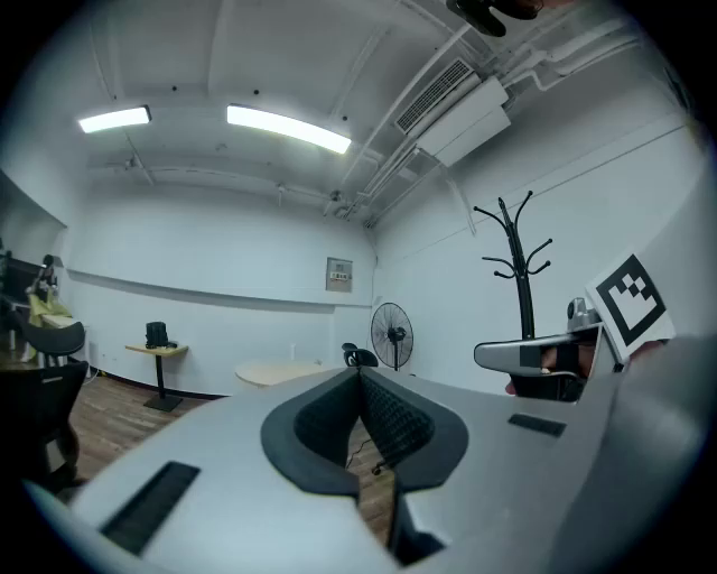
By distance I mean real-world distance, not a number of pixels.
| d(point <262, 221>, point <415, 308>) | 2.64 m |
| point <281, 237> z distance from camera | 2.48 m |
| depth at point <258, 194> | 2.34 m |
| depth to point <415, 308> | 2.25 m |
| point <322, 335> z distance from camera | 2.64 m |
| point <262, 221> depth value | 2.36 m |
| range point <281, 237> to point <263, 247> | 0.32 m |
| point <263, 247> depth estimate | 2.33 m |
